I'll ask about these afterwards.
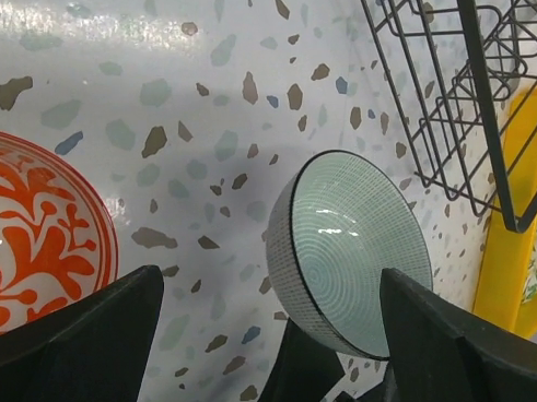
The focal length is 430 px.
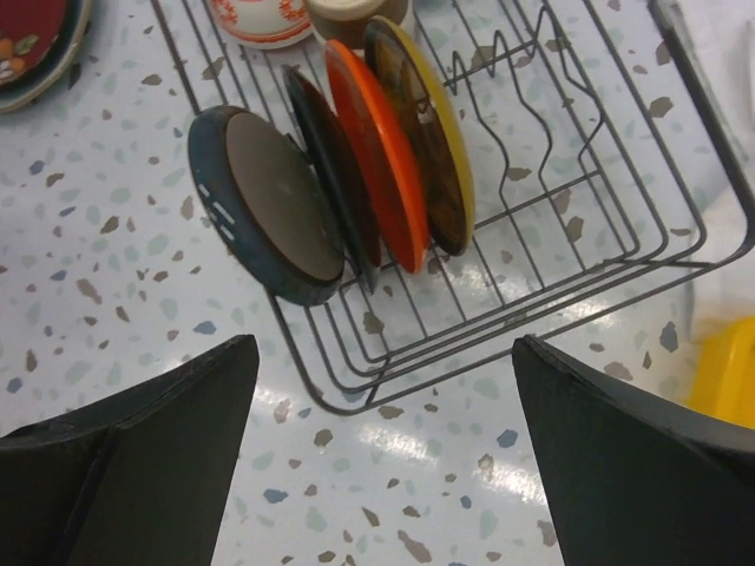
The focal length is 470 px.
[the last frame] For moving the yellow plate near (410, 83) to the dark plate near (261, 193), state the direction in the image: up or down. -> down
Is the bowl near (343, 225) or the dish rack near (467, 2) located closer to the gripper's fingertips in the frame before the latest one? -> bowl
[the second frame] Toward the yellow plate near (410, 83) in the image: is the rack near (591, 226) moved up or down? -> up
